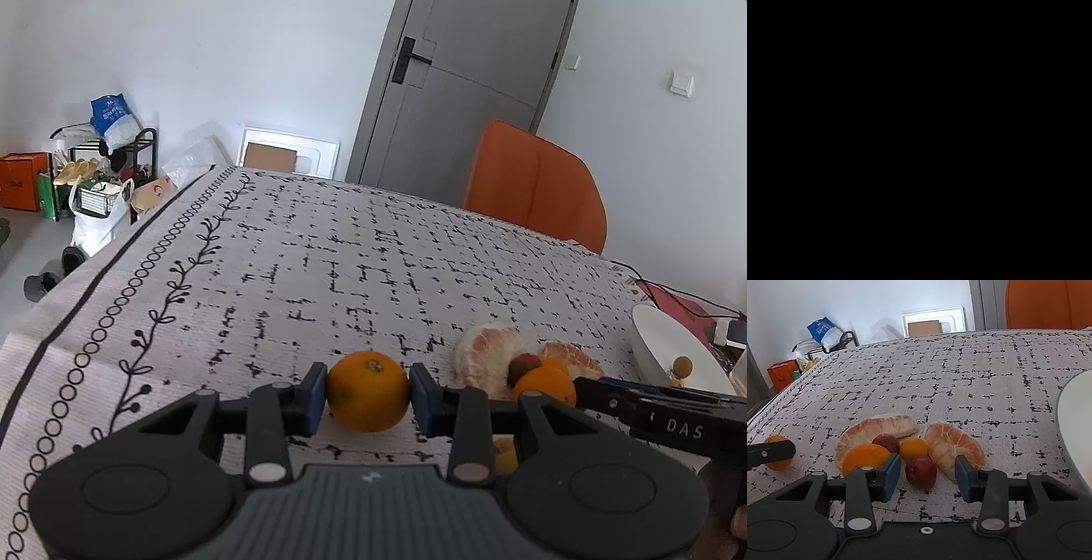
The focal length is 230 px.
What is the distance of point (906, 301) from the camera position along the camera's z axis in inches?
60.50

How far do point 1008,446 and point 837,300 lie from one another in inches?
76.58

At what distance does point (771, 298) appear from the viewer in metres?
1.694

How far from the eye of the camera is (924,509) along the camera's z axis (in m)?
0.159

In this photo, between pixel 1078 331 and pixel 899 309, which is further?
pixel 899 309

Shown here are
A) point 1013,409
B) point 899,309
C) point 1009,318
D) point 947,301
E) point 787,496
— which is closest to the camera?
point 787,496

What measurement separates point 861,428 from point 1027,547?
7.69 inches

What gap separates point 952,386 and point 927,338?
21.9 centimetres

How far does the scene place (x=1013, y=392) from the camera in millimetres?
239

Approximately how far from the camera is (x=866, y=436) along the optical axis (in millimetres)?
214

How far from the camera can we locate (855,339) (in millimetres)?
1827

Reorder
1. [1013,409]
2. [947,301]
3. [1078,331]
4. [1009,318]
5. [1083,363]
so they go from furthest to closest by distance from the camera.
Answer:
[947,301] → [1009,318] → [1078,331] → [1083,363] → [1013,409]

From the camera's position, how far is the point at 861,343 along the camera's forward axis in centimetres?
185.8

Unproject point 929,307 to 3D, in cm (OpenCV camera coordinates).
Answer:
(7.1, -82.8, 152.8)

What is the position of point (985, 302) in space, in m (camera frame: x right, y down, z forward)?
(0.460, -0.823, 1.392)

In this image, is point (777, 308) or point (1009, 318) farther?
point (777, 308)

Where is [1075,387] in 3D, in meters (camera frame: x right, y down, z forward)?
(0.141, -0.027, 0.170)

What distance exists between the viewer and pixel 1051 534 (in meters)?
0.048

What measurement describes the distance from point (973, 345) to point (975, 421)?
197 millimetres

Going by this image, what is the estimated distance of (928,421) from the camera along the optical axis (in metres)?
0.234

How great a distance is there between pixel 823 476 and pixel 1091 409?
214 mm

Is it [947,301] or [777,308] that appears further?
[777,308]

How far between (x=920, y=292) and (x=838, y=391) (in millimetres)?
1443
